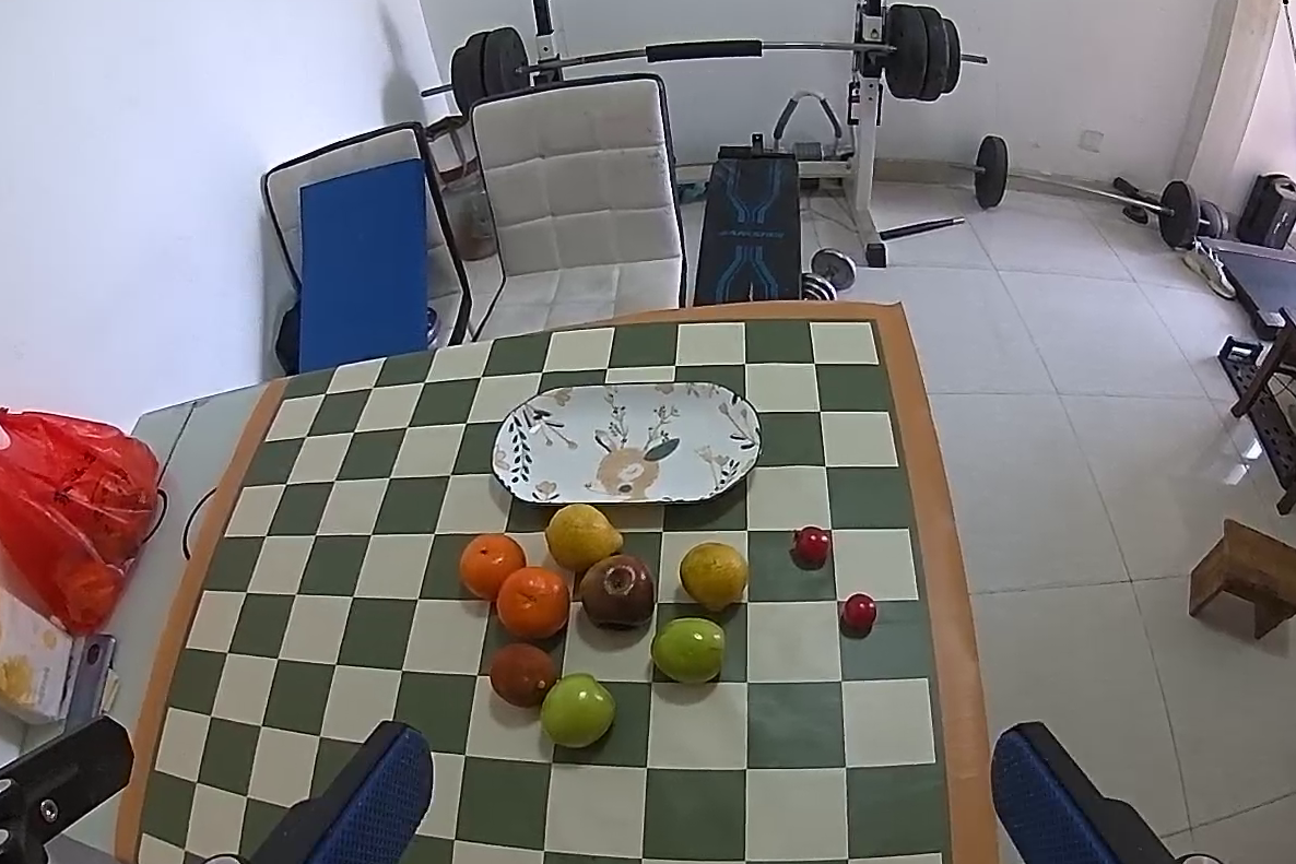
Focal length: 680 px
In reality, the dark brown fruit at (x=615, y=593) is 2.6 in wide.
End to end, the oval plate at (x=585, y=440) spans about 11.0 in.
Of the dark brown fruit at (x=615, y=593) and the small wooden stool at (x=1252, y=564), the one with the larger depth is the small wooden stool.
